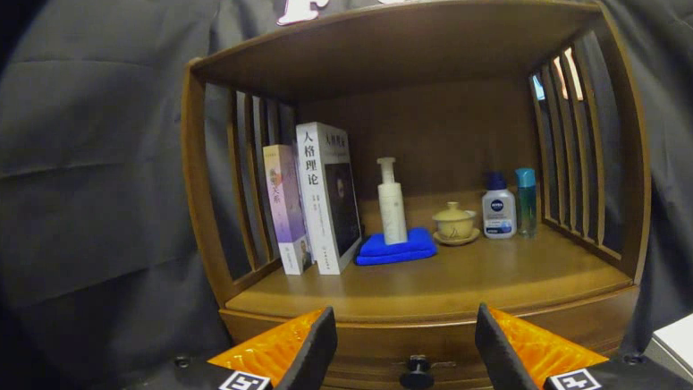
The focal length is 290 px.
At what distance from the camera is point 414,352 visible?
10.93 inches

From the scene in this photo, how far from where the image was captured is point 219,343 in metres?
0.790

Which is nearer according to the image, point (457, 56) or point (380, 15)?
point (380, 15)

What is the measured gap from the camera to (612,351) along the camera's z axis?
19.7cm

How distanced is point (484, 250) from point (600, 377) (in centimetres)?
43.3

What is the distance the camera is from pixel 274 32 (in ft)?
0.996

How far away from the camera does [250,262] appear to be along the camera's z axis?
0.454m

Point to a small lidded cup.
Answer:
(454, 222)

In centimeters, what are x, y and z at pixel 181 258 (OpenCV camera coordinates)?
(-52.7, 21.5, 78.9)

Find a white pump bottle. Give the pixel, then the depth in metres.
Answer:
(392, 201), 0.522 metres

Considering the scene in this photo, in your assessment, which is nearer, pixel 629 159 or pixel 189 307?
pixel 629 159

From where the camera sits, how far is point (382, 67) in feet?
1.485

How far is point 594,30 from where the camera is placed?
0.680 ft

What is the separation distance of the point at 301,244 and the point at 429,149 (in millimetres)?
340

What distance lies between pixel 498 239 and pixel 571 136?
0.830 feet

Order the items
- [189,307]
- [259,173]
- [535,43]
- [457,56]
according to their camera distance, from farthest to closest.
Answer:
1. [189,307]
2. [259,173]
3. [457,56]
4. [535,43]

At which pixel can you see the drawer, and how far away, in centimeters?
[418, 349], 27.6 centimeters

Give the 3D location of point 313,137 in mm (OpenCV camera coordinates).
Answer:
(-52, -99, 435)

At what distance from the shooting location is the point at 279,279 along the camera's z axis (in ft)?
1.480

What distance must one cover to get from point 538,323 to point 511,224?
274mm

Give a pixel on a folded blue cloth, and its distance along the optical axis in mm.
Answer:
(395, 253), 467 mm
